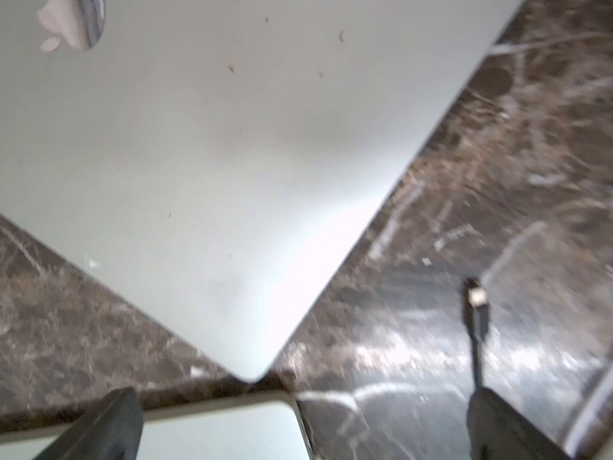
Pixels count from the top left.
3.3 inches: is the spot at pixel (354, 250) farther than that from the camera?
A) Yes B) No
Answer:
A
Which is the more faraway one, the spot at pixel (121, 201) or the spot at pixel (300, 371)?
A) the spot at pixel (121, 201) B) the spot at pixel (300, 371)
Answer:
B
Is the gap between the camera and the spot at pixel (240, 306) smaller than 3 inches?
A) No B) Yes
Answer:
A
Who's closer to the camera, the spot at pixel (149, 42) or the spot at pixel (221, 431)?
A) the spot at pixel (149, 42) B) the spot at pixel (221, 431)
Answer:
A
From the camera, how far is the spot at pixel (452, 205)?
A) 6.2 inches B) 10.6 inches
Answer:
A
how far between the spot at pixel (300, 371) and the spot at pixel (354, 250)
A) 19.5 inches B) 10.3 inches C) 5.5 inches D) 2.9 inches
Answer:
D
